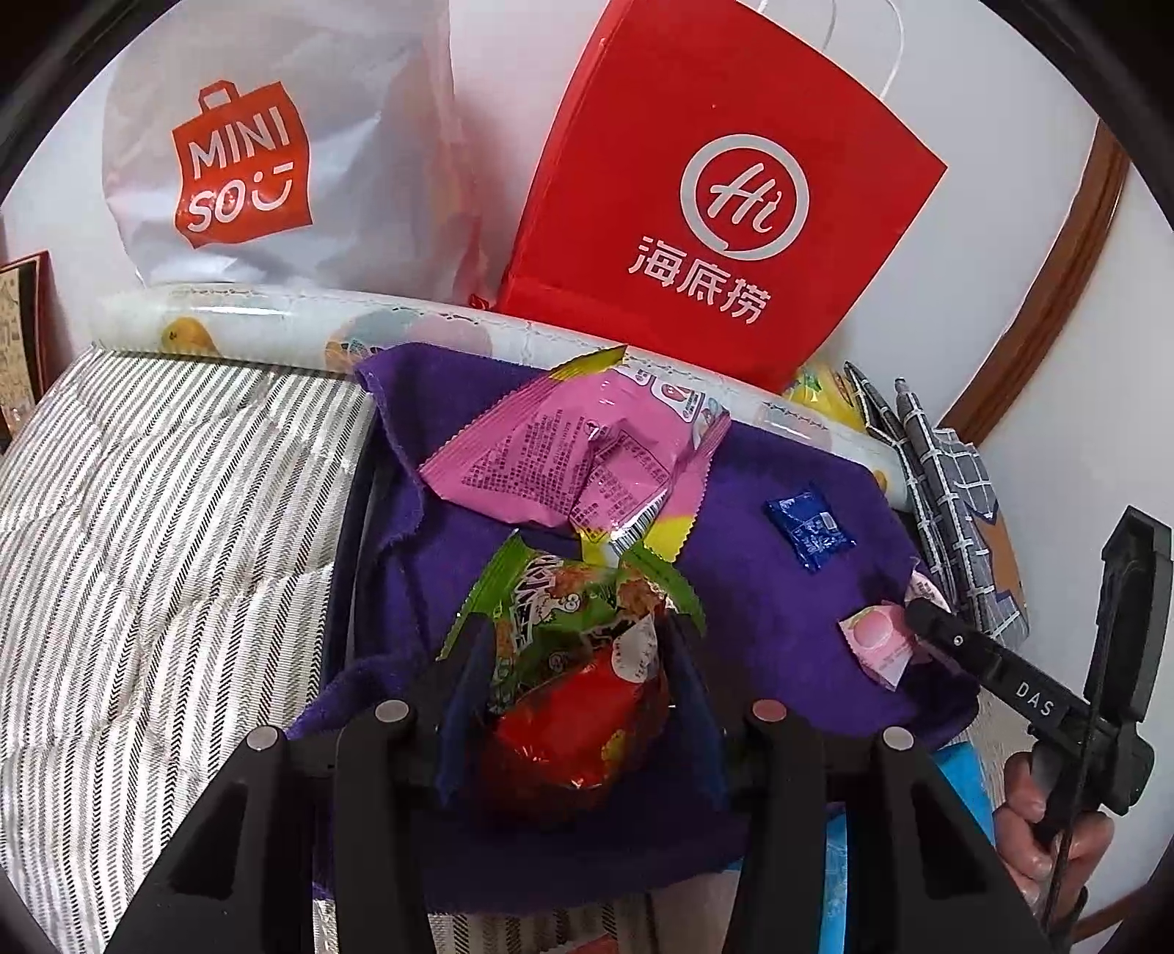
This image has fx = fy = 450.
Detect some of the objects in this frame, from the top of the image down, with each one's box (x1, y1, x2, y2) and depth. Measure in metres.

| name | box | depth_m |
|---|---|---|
| rolled plastic mat | [92, 284, 911, 511] | 0.179 |
| purple cloth | [294, 344, 977, 913] | 0.158 |
| pink snack bag | [420, 348, 730, 564] | 0.158 |
| yellow snack bag | [782, 363, 867, 433] | 0.345 |
| blue candy packet | [764, 486, 856, 573] | 0.250 |
| green snack bag | [441, 532, 704, 714] | 0.118 |

